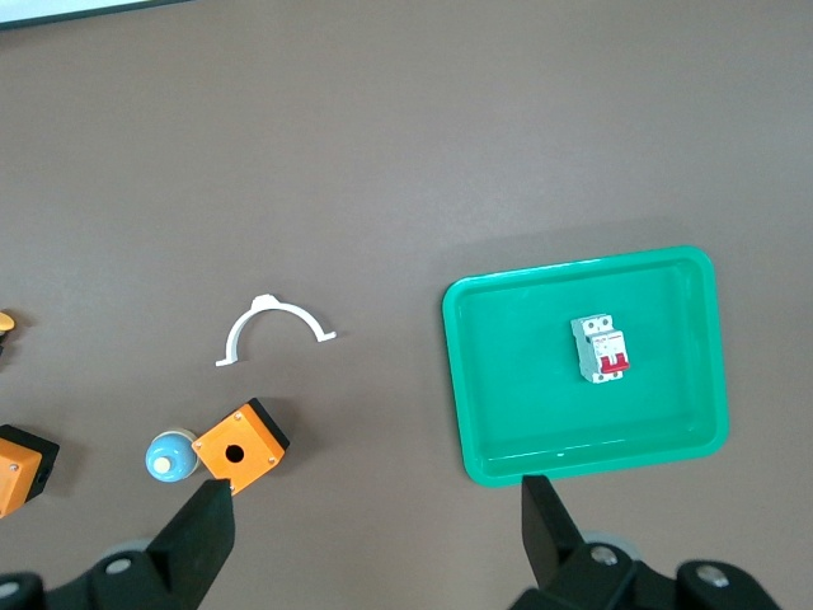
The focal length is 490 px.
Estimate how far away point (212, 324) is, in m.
0.619
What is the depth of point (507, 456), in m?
0.632
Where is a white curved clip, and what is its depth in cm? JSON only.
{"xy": [267, 301], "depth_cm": 60.2}
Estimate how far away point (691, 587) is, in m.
0.092
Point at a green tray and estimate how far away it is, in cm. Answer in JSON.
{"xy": [531, 418], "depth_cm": 63.0}
